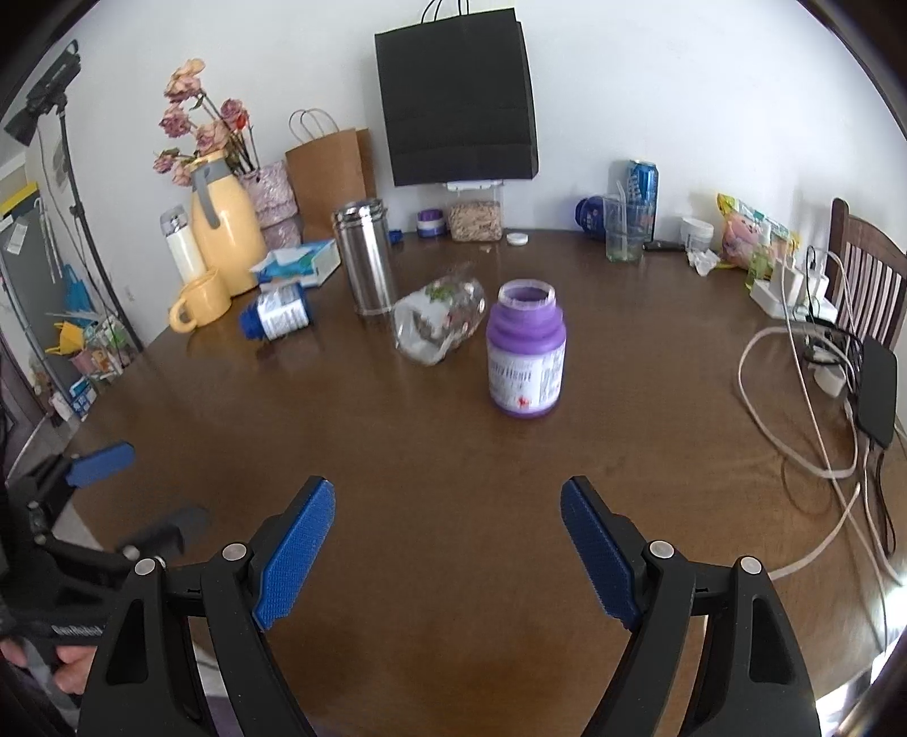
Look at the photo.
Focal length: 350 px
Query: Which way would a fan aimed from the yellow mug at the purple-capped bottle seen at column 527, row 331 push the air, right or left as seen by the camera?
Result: right
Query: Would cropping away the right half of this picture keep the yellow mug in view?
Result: yes
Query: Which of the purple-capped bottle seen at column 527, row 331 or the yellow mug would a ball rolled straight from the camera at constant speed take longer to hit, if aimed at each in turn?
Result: the yellow mug
